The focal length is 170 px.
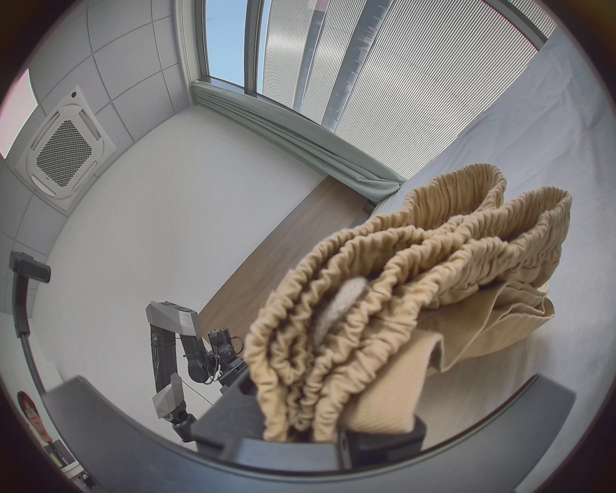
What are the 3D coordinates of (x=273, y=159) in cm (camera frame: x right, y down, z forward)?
(-29.3, -75.5, 132.2)

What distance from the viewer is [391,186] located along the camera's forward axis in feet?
3.366

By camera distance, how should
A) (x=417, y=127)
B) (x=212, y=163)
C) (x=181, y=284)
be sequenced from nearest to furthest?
(x=417, y=127) → (x=181, y=284) → (x=212, y=163)

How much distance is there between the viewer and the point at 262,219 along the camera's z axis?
112.8cm

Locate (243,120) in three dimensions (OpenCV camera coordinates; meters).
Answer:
(-0.603, -1.205, 1.293)

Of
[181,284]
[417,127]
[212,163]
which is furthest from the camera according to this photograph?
[212,163]

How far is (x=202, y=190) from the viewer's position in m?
1.120

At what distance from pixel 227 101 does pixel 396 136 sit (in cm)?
157.8

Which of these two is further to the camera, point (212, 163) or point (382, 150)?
point (212, 163)

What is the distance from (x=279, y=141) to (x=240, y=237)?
87.4cm

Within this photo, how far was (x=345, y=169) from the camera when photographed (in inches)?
44.30

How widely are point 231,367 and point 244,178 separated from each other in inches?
49.73

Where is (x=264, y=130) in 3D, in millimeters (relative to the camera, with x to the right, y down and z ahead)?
(-374, -1026, 1265)

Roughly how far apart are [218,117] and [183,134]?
428mm

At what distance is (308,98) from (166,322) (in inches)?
58.59

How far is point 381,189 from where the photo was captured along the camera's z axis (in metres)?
1.070

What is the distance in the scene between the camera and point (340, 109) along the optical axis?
919mm

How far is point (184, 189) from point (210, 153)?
1.374ft

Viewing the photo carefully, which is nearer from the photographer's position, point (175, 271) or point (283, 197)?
point (175, 271)

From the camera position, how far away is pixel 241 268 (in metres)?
0.972

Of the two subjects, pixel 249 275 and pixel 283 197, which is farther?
pixel 283 197

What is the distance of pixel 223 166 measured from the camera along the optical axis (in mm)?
1215

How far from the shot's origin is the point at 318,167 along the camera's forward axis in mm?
1216
